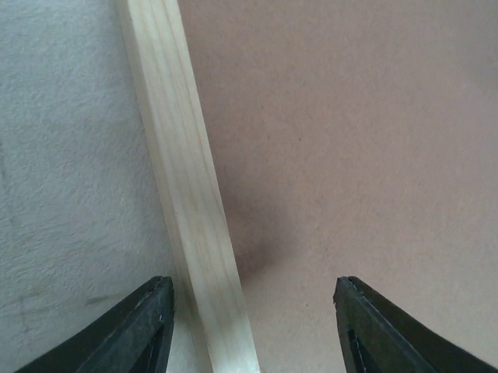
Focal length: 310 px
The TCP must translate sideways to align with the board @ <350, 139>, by 4.6 cm to the right.
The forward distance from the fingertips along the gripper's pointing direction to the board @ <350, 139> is 6.8 cm.
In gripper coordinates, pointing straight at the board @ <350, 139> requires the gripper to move up.
